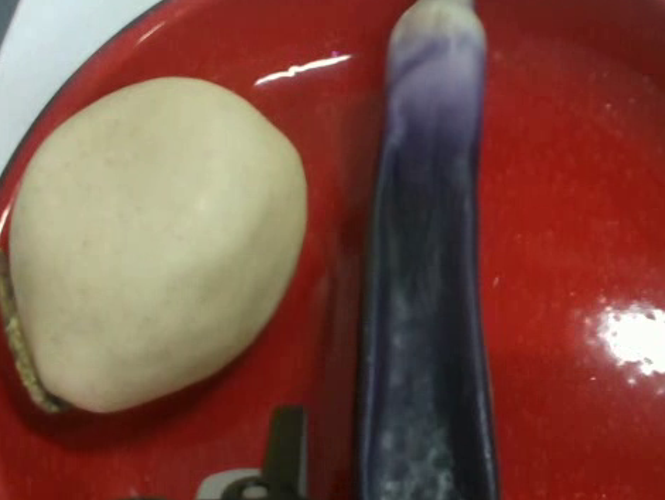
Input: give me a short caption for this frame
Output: A pale, rounded vegetable and a long purple one on a shiny red dish.
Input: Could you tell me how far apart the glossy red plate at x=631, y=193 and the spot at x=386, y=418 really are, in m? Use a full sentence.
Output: A string stretched from the glossy red plate at x=631, y=193 to the spot at x=386, y=418 would measure 0.113 meters.
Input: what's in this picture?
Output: A close-up of a glossy red dish holding a beige, potato-like item on the left and a long dark purple eggplant-like one beside it, with part of what looks like the gripper at the bottom edge.
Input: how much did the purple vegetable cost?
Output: Can't tell, nothing in the photo shows what was paid for it.
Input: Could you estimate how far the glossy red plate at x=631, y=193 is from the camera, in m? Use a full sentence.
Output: In this image, the depth of the glossy red plate at x=631, y=193 is roughly 0.262 meters.
